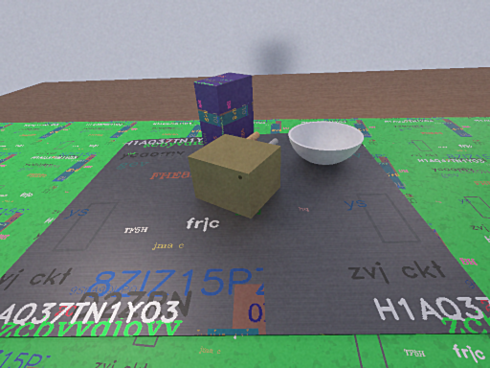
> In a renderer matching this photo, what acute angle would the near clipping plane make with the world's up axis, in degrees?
33 deg.
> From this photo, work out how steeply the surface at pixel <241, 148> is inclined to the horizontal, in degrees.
0 deg.
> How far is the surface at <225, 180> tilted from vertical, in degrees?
0 deg.
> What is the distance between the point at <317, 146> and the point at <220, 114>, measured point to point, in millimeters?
180mm.
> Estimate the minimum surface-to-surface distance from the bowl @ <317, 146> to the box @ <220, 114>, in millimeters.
74mm.
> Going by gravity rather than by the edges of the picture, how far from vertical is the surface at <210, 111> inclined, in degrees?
0 deg.
